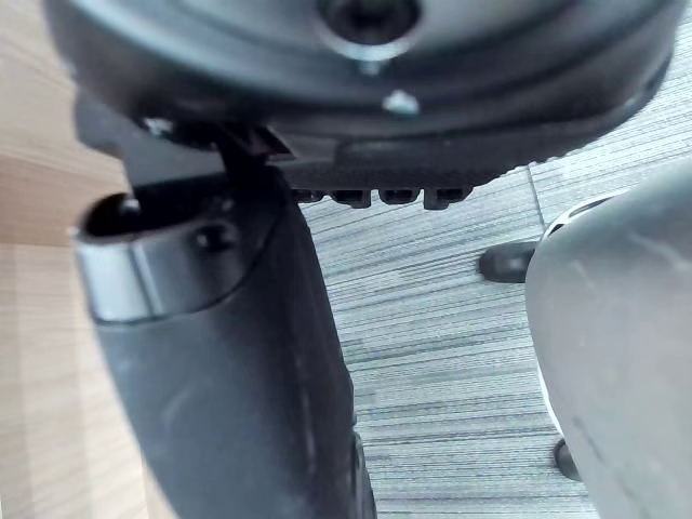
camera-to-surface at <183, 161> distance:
2.1 inches
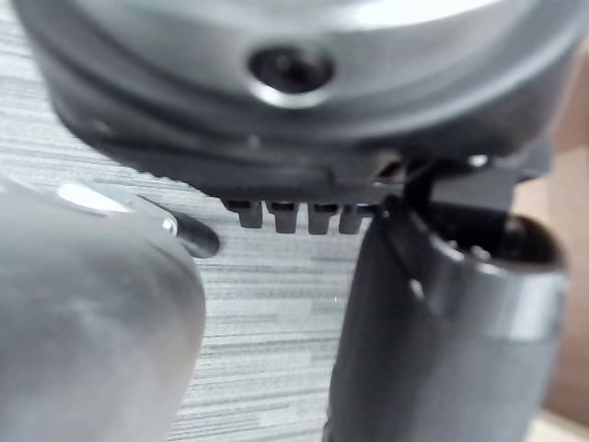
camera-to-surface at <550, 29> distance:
1.5 inches
